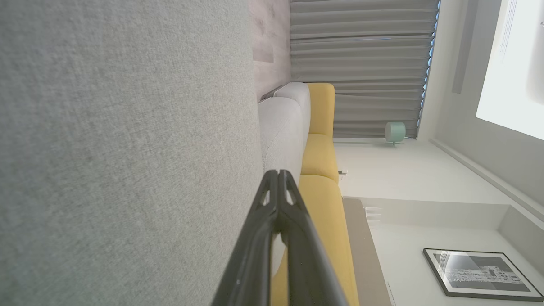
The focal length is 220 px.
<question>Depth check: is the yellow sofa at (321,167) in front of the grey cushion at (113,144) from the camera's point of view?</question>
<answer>No.</answer>
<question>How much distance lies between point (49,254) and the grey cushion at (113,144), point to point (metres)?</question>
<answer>It's about 0.057 metres.</answer>
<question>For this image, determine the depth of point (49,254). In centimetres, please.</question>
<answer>Roughly 9.0 centimetres.</answer>
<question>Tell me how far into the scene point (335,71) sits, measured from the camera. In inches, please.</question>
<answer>Roughly 135.9 inches.</answer>
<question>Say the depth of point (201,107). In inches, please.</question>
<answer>I'd estimate 7.7 inches.</answer>
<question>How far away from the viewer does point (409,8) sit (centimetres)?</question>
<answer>Close to 297.6 centimetres.</answer>
